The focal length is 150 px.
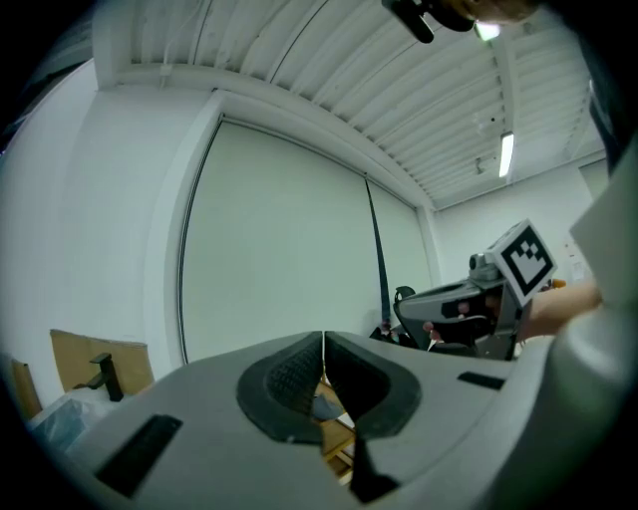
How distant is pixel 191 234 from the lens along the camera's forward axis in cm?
66.8

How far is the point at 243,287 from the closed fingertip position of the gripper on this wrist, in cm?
81.6

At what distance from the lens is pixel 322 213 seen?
4.276ft

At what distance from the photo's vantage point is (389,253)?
6.028 feet

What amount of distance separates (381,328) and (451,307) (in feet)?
5.408

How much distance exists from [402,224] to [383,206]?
58.5cm

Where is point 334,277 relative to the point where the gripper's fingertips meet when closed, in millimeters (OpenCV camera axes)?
(117, 131, 1115)

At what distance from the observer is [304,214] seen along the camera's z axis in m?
1.184

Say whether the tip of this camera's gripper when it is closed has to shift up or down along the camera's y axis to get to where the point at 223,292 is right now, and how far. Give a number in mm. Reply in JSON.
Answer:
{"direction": "down", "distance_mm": 147}

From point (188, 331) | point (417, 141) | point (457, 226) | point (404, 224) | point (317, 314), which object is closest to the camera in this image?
point (188, 331)

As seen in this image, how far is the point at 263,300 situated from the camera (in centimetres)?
83.9

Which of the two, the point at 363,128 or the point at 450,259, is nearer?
the point at 363,128

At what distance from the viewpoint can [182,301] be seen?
57.2cm

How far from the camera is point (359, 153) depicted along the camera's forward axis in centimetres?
158.4

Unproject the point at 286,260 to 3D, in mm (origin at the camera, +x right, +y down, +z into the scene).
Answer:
(-221, 36, 996)

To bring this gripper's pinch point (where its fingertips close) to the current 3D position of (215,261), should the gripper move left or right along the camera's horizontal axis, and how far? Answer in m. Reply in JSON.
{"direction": "left", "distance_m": 0.572}

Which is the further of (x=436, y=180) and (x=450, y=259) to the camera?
(x=450, y=259)

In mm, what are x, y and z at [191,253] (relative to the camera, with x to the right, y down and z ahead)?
(-670, -9, 651)

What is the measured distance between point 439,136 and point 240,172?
2.651 meters

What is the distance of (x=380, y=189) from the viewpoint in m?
2.158

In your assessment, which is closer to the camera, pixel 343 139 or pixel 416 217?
pixel 343 139

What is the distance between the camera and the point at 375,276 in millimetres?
1595

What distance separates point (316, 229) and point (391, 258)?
1.173 meters

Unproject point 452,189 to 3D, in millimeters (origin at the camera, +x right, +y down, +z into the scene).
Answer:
(3234, -1601, 2777)

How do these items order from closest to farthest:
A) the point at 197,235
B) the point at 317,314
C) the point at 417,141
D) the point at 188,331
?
the point at 188,331 → the point at 197,235 → the point at 317,314 → the point at 417,141

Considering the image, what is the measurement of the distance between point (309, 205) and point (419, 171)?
253.9 centimetres

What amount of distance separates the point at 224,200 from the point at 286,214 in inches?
17.15
